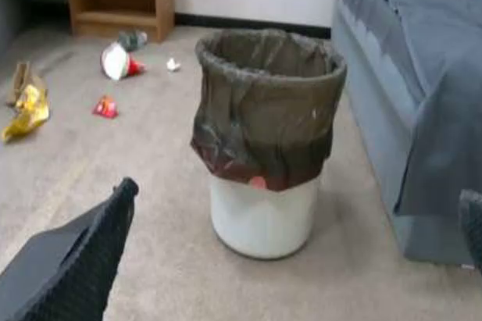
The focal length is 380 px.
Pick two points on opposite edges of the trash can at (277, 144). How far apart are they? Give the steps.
Real size ≈ 22.6 cm
Edge pixels: (192, 140), (330, 147)
Size in pixels = √((330 − 192)² + (147 − 140)²) = 138 px
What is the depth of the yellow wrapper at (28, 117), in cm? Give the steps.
Real size ≈ 13.4 cm
Edge pixels: (20, 136), (42, 90)
Size in pixels = √((42 − 20)² + (136 − 90)²) = 51 px
Distance = focal length × real size ÷ size in pixels = 380 × 13.4 ÷ 51 = 99.8 cm
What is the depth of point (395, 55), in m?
0.72
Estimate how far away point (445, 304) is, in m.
0.61
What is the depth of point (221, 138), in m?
0.58
